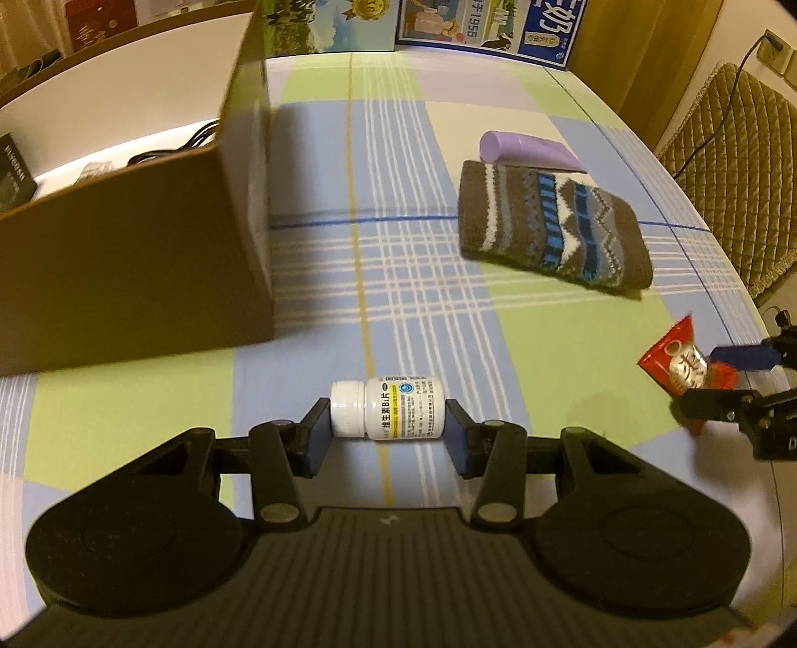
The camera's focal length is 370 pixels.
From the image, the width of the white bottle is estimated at 2.6 cm.
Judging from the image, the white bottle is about 4.4 cm long.
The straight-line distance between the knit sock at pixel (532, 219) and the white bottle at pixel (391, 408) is 15.4 cm.
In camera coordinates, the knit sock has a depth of 21.9 cm.
